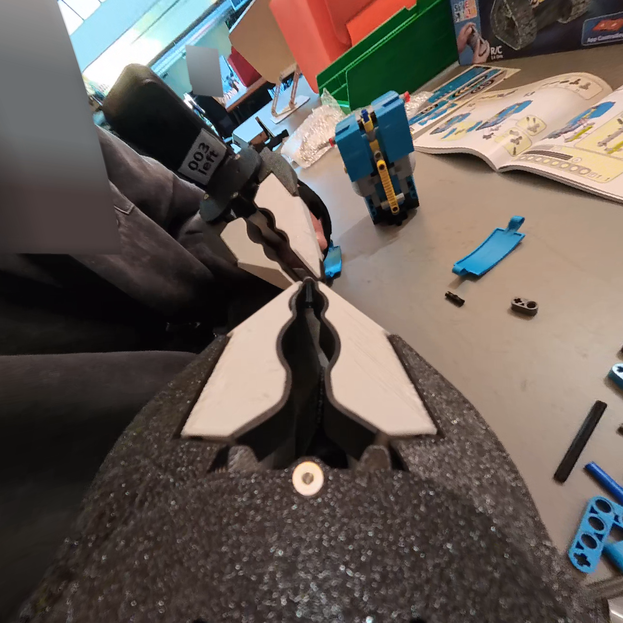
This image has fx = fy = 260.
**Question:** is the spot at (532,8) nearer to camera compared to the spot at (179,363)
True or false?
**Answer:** False.

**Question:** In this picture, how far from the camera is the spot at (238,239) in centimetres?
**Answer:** 19.5cm.

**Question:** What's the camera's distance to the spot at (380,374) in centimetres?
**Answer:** 7.9cm.

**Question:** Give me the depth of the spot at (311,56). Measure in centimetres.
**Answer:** 76.2cm.

